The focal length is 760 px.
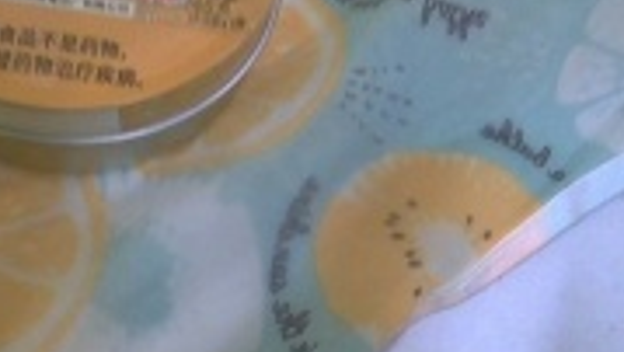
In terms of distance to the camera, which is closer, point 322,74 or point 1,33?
point 1,33

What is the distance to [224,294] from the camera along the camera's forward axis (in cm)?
12.4

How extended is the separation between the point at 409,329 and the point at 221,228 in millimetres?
36

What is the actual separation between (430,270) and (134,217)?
52 millimetres

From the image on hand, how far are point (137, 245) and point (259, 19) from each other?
1.66 inches

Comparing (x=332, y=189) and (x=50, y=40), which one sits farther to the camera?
(x=332, y=189)

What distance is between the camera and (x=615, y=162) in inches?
6.01

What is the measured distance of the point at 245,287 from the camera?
0.126 meters

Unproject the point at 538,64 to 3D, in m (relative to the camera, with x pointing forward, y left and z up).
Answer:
(0.151, -0.042, 0.021)

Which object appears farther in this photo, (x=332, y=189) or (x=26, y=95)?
(x=332, y=189)

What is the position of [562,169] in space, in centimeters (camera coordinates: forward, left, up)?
(14.8, -4.6, 0.1)

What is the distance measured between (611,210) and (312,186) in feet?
0.192

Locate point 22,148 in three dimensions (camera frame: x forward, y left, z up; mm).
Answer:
(119, 47, 5)

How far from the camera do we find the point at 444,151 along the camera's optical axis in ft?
0.466

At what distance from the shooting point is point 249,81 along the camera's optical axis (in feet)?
0.458

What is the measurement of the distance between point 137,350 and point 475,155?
0.070 meters

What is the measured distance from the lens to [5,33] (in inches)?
4.41

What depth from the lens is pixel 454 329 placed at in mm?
132

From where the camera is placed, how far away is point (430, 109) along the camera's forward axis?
144 millimetres

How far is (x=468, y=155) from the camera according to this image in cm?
14.3

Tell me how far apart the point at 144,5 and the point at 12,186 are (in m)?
0.038
